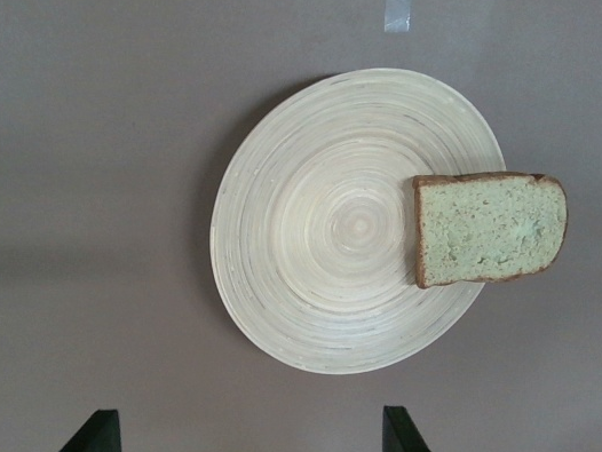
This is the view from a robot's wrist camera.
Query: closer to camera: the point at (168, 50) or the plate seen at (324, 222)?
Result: The point at (168, 50)
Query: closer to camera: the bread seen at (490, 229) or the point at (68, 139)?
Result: The point at (68, 139)
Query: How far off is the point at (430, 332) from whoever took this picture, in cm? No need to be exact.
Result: 48 cm
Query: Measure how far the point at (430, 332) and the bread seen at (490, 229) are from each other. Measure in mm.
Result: 127 mm
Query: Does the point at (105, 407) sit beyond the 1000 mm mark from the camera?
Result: No
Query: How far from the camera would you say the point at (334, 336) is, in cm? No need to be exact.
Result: 47 cm
